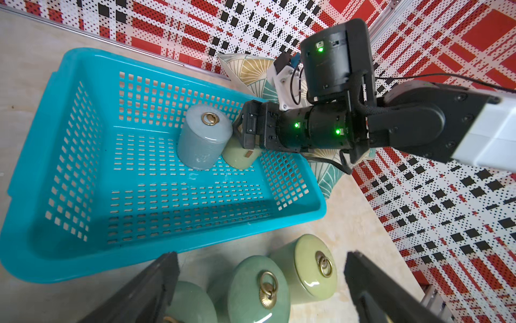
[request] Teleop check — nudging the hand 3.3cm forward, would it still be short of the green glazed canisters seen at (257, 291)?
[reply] yes
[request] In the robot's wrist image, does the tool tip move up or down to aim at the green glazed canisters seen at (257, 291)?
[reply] down
